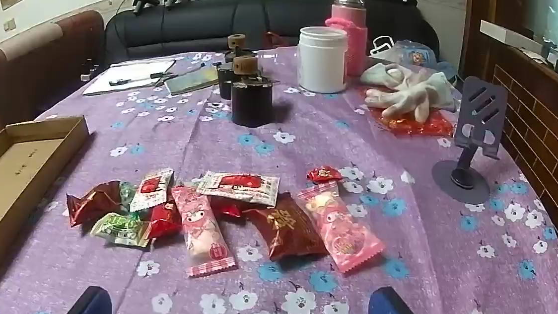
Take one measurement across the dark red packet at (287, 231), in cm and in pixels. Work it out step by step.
Physical span ≈ 4.3 cm
Opposite edges: (265, 244), (309, 219)
Apparent span = √((309 − 265)² + (244 − 219)²) = 51 px
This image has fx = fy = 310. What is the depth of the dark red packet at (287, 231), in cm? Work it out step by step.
Depth = focal length × physical span ÷ apparent span = 310 × 4.3 ÷ 51 = 26.1 cm
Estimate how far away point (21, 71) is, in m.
1.135
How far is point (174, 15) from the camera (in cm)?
139.8
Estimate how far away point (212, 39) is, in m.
1.415
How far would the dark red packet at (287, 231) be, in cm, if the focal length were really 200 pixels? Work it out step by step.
Depth = focal length × physical span ÷ apparent span = 200 × 4.3 ÷ 51 = 16.9 cm
